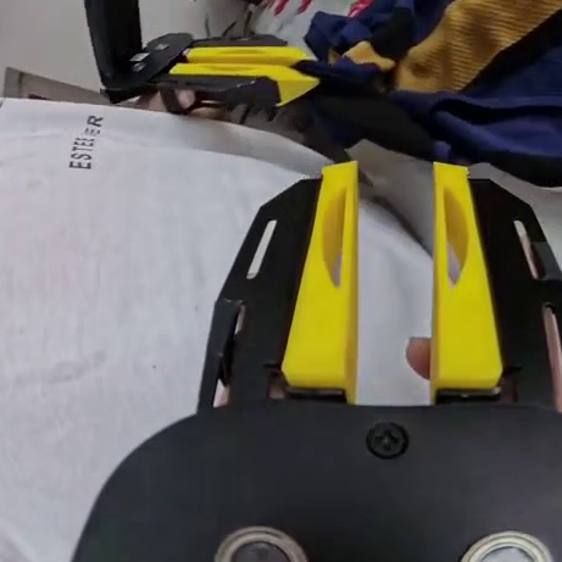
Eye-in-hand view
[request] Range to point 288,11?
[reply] roughly 38.8 in
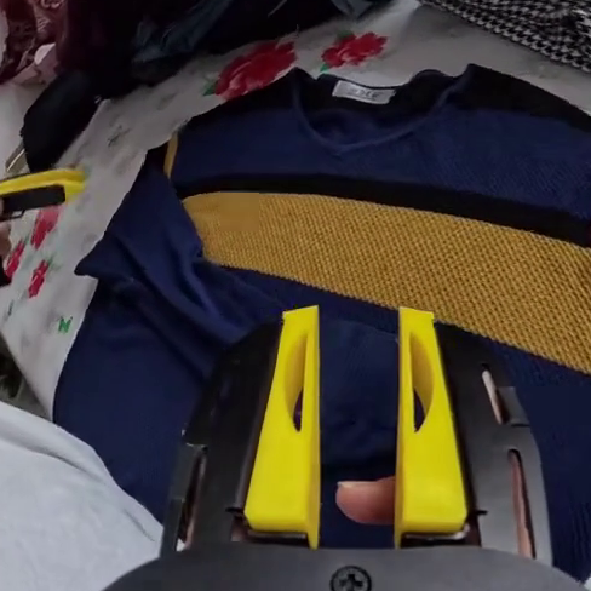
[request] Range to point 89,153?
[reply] roughly 34.3 in
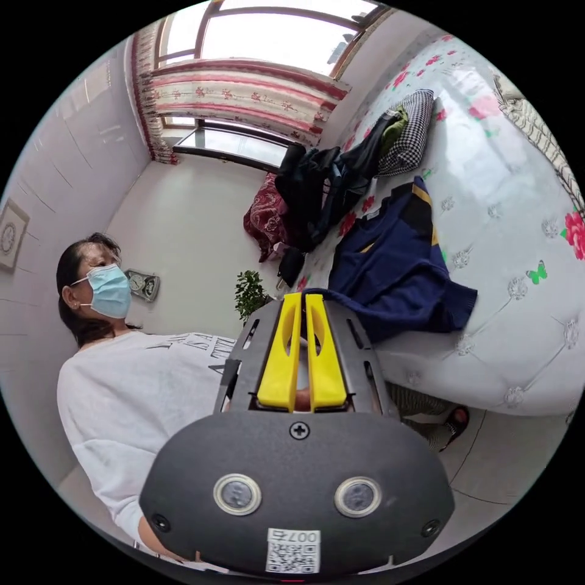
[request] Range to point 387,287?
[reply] roughly 19.4 in
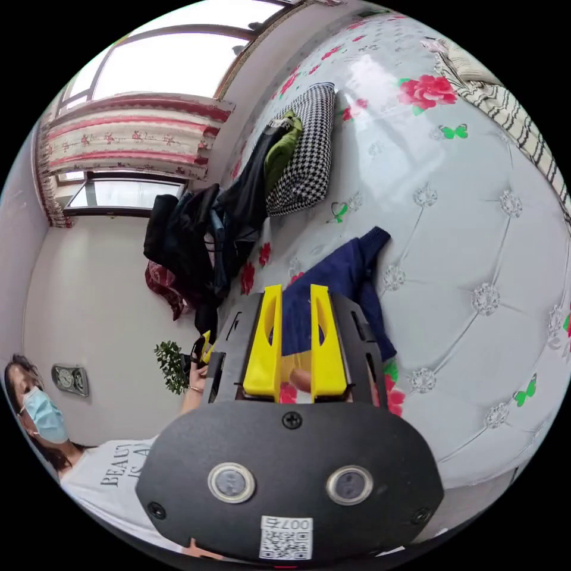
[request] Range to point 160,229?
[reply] roughly 22.4 in
